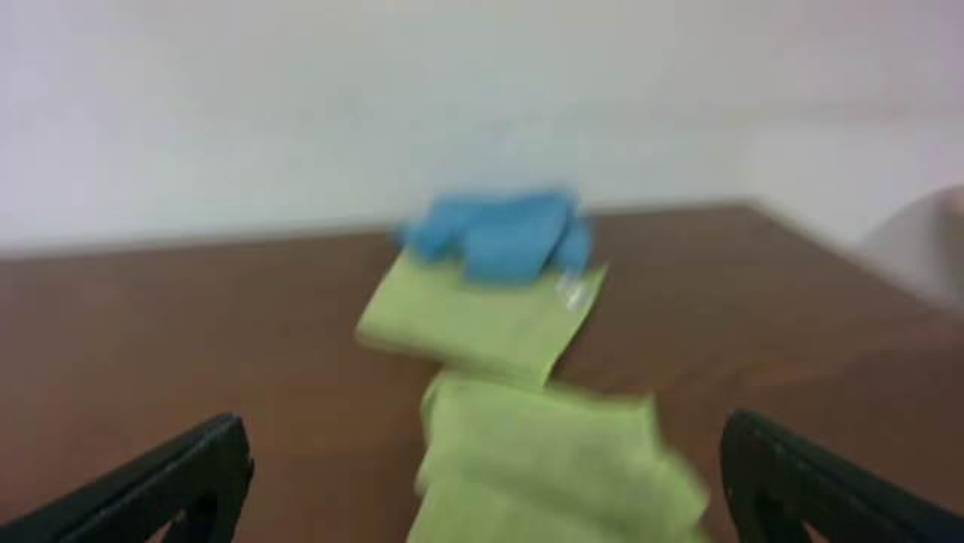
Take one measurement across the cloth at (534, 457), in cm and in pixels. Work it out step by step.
Physical size: about 16.6 cm
Edge pixels: (425, 457), (680, 457)
Size in pixels = 680 - 425 = 255 px
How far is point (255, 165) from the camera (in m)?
0.576
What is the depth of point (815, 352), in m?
0.416
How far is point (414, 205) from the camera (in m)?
0.632
